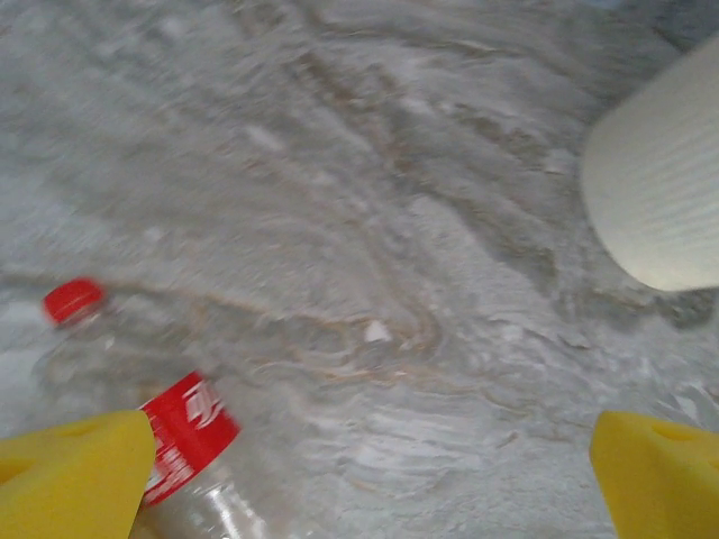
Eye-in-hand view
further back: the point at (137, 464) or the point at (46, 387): the point at (46, 387)
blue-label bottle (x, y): blue-label bottle not visible
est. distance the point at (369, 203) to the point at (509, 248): 146 mm
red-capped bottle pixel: (189, 431)
